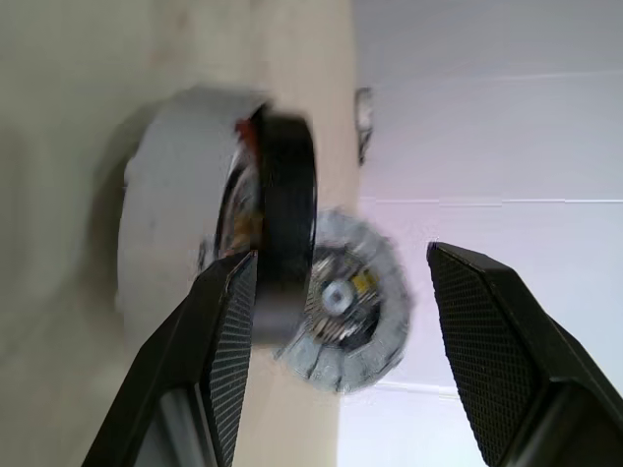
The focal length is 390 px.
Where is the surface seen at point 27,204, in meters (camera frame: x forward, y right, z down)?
(0.093, -0.069, -0.007)

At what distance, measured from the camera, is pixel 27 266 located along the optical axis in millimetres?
93

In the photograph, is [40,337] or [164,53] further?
[164,53]

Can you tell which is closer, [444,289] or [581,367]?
[581,367]

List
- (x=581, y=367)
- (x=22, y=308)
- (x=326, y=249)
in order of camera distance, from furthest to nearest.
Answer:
(x=326, y=249), (x=22, y=308), (x=581, y=367)

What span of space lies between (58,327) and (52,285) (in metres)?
0.012

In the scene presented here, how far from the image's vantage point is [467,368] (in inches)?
3.16

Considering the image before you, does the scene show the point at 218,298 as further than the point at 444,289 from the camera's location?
No

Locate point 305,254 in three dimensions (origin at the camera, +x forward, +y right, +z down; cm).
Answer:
(12.9, -0.2, 0.7)

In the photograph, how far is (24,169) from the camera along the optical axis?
9.2cm

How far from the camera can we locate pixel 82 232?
0.105 metres

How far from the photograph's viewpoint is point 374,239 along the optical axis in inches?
8.24

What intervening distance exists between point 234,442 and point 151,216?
0.200 feet

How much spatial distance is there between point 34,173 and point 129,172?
0.071 ft

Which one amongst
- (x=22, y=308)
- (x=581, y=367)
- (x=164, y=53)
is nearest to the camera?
(x=581, y=367)

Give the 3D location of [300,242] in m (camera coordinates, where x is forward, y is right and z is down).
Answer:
(0.127, -0.003, 0.003)

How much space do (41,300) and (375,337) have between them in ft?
0.510

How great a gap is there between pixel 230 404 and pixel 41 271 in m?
0.062

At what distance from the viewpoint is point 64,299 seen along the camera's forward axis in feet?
0.335

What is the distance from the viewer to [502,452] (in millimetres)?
68

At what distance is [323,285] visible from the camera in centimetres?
20.1

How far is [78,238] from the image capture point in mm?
104

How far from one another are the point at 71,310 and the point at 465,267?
0.101 m
